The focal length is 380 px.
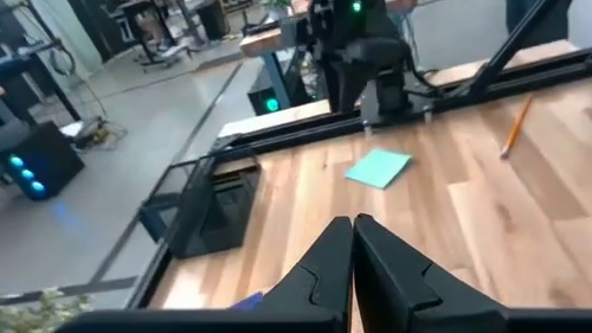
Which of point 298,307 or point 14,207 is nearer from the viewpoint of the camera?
point 298,307

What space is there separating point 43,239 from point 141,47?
3.959 m

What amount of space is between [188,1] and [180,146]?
3.207 metres

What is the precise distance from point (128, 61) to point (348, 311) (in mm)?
6606

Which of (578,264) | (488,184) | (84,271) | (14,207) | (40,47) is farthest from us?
(40,47)

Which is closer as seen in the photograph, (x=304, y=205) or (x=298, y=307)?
(x=298, y=307)

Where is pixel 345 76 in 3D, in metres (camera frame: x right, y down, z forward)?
(0.062, -0.112, 0.476)

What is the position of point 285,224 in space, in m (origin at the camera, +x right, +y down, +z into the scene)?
(-0.013, 0.084, 0.556)

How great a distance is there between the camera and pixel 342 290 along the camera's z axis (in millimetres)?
63

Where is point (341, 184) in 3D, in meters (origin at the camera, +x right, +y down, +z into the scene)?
(0.071, 0.027, 0.589)

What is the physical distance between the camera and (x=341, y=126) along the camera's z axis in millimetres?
708

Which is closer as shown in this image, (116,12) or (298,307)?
(298,307)

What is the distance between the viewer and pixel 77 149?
12.593 ft

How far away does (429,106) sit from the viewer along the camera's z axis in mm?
649

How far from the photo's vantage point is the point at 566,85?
599mm

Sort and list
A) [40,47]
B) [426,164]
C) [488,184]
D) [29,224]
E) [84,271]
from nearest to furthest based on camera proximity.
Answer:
[488,184] < [426,164] < [84,271] < [29,224] < [40,47]

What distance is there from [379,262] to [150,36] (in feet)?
20.418

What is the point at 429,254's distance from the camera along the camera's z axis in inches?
16.69

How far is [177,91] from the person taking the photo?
4.419 metres

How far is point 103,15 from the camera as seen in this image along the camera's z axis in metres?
5.417

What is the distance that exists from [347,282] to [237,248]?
19.58 inches

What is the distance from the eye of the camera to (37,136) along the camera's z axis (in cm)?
306.4

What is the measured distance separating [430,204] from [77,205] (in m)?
2.973
